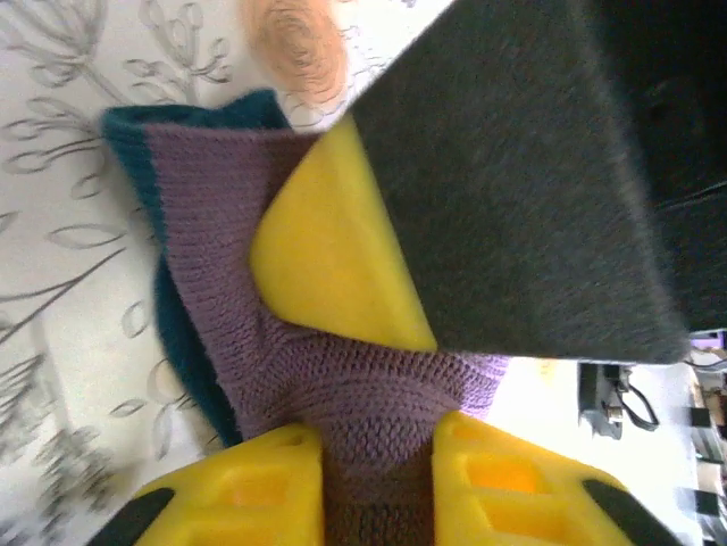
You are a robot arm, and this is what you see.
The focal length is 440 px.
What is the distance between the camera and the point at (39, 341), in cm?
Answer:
7.2 centimetres
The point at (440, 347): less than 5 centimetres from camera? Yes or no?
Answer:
No
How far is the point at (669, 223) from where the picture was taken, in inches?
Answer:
2.2 inches
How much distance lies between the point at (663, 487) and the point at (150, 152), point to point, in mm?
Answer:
598 millimetres
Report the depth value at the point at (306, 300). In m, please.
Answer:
0.079 metres
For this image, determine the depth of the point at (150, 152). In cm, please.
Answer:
8.3 centimetres
